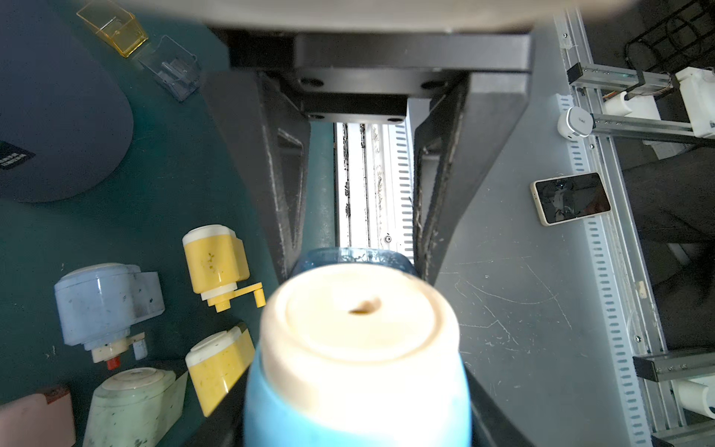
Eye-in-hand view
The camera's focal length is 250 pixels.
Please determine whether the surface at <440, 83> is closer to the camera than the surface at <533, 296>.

yes

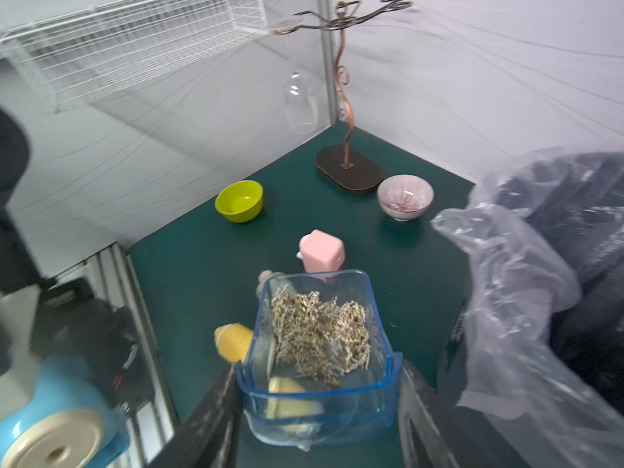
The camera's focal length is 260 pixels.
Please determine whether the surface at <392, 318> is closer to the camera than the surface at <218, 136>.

yes

